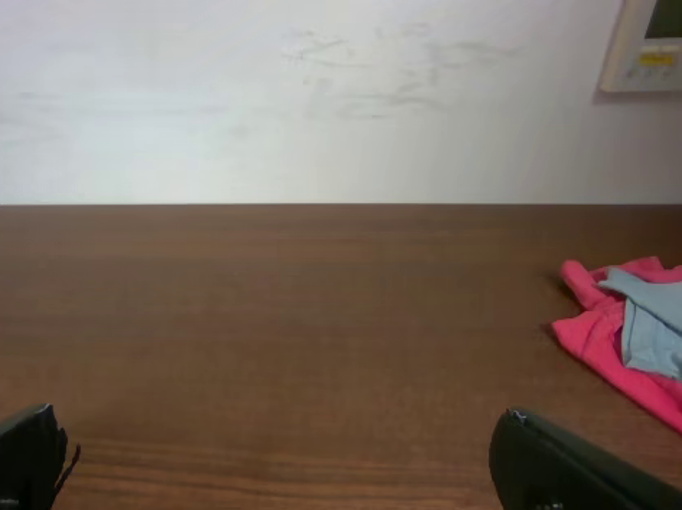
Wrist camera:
left or right of the jaws: the teal cloth seen at (x=681, y=326) Answer: right
